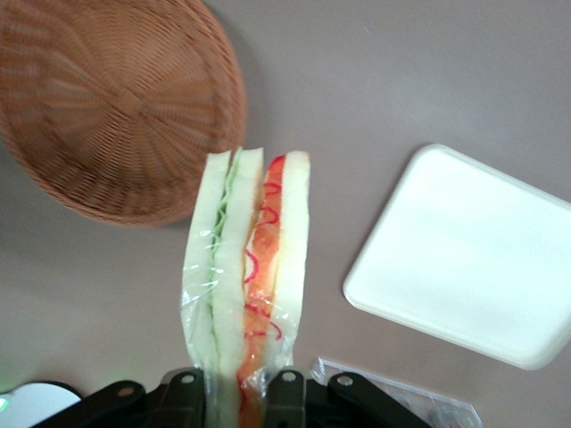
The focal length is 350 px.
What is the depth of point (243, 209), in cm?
13.7
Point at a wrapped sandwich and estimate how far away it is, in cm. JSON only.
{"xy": [249, 275], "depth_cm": 12.5}
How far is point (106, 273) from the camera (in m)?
0.53
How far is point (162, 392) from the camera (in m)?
0.10
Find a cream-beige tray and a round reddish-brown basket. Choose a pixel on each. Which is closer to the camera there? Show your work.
Cream-beige tray: pixel (474, 259), depth ≈ 52.1 cm
Round reddish-brown basket: pixel (106, 97), depth ≈ 42.7 cm
Comparison: 42.7 < 52.1
Answer: round reddish-brown basket
